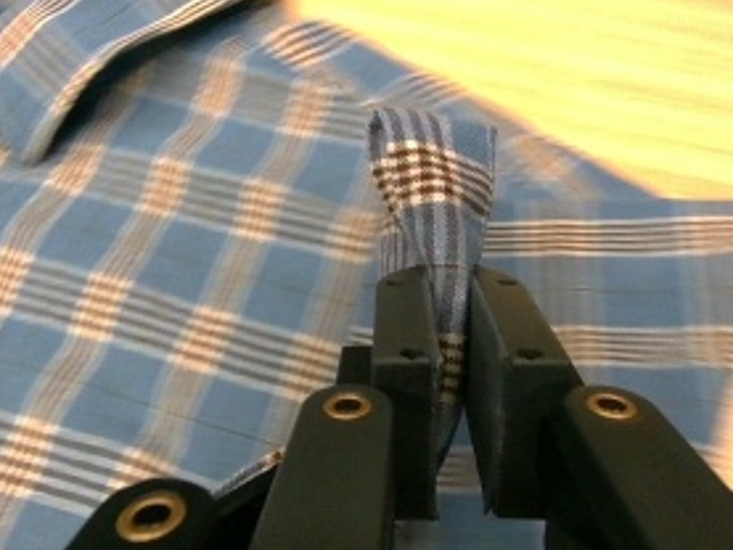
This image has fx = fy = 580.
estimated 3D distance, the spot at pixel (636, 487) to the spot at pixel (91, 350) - 15 cm
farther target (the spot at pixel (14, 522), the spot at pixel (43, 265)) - The spot at pixel (43, 265)
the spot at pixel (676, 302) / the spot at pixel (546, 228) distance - 4 cm
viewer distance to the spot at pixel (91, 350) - 17 cm
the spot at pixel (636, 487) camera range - 6 cm
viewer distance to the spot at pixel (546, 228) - 18 cm
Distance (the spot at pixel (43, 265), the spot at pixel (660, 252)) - 19 cm
